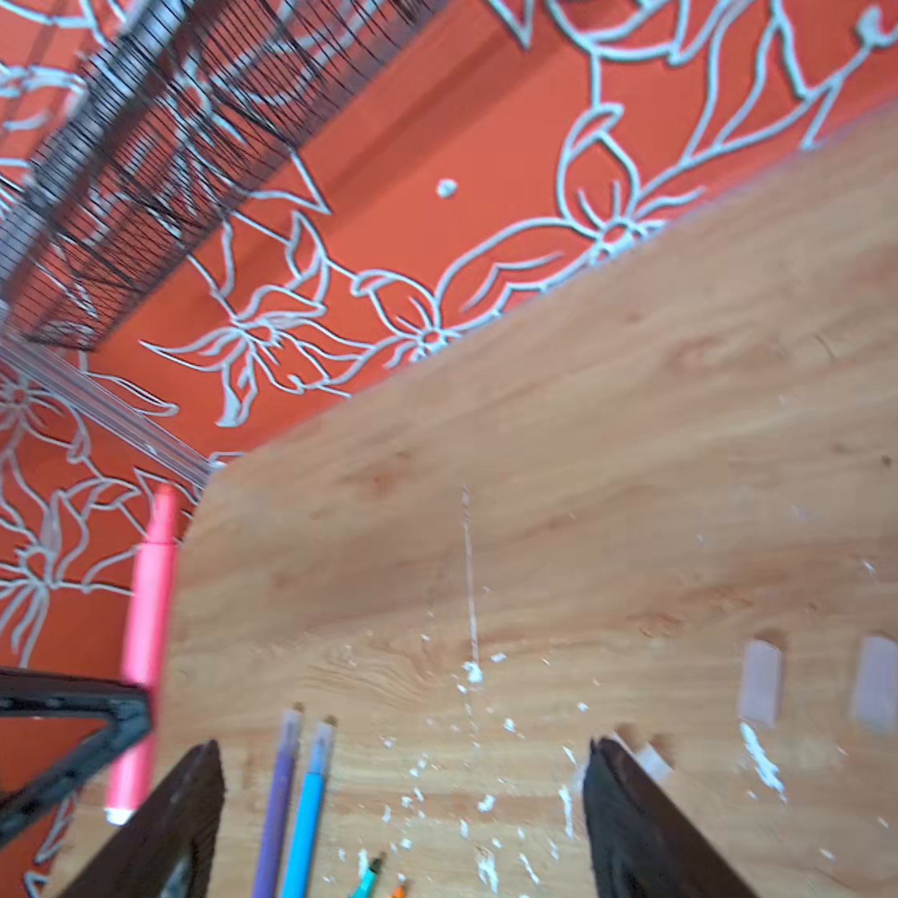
Direction to move the gripper sideways, toward the blue pen seen at x=303, y=848: left.
From the camera's view, the purple pen seen at x=265, y=881 is located, with respect to the hand, on the left.
